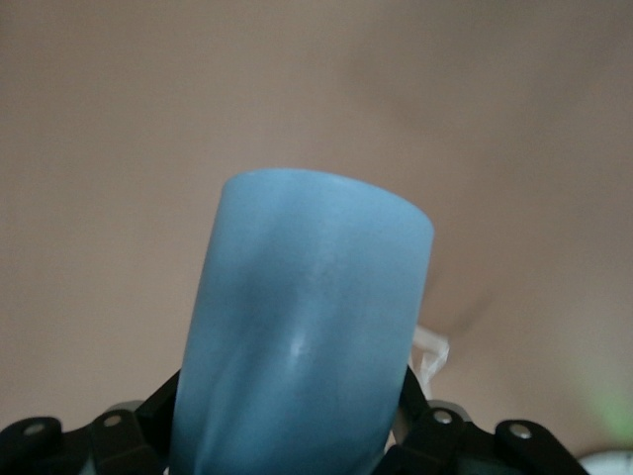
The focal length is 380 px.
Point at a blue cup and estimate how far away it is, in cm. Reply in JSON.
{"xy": [307, 311], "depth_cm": 10.1}
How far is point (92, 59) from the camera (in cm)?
39.0
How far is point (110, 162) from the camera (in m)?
0.439
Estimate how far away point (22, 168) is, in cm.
45.4
